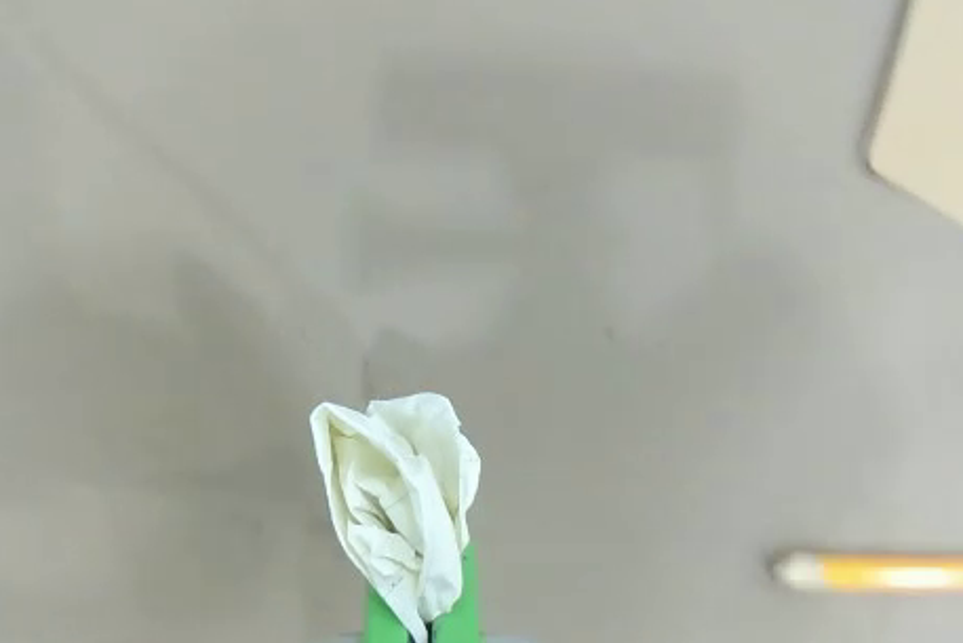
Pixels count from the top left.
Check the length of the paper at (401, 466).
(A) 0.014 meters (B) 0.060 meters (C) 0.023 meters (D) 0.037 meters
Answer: D
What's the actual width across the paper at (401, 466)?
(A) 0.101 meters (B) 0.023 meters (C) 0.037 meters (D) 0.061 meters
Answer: B
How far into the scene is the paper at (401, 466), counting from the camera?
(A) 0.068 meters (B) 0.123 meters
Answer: B
